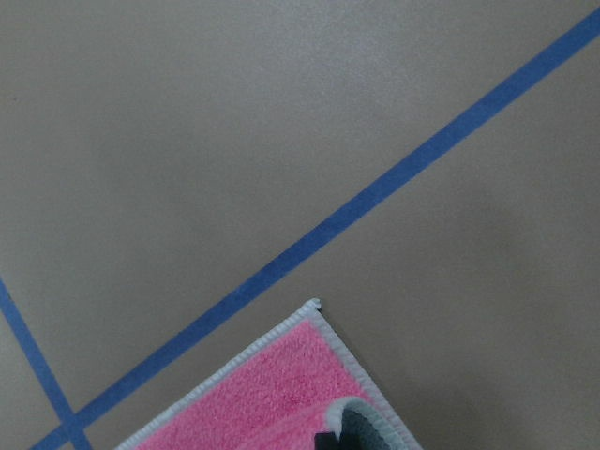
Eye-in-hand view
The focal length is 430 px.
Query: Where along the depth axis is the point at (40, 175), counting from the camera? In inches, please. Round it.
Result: About 10 inches.
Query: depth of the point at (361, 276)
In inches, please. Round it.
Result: About 8 inches.
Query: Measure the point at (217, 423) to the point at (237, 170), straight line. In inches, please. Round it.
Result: About 5 inches.
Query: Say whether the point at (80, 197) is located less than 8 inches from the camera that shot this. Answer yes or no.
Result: No.
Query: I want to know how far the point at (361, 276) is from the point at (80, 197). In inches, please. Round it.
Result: About 7 inches.
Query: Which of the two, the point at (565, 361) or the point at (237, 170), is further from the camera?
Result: The point at (237, 170).
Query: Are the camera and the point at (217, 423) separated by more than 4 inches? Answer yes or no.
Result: Yes.
